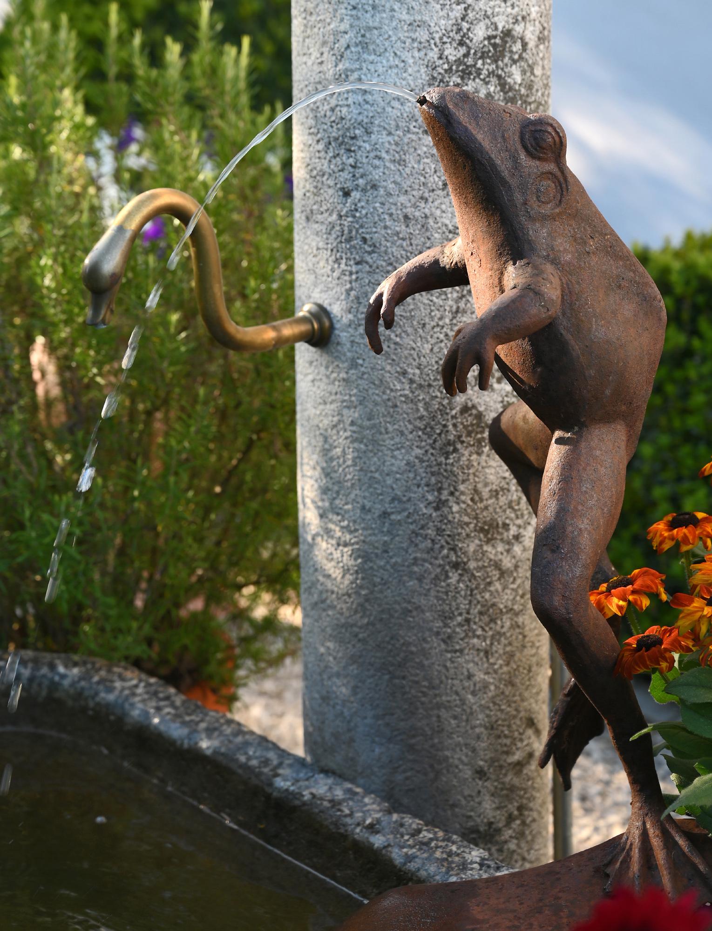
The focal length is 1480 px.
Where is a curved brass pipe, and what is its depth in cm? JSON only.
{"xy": [203, 273], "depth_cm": 144.0}
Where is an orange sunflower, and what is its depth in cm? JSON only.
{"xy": [652, 651], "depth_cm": 111.8}
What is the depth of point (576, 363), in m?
1.154
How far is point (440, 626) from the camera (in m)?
1.526
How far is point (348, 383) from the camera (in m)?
1.544
